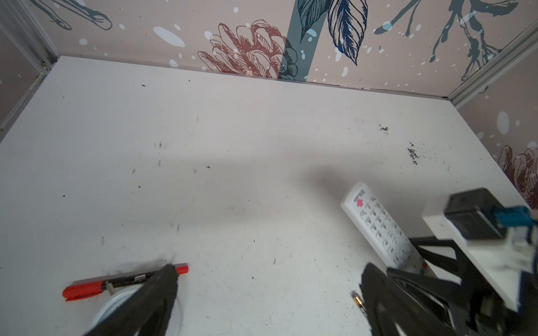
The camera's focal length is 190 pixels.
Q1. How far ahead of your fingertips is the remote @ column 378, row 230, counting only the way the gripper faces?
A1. 4.9in

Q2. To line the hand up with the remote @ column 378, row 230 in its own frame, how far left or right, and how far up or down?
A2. 5.9in to the right / 3.9in down

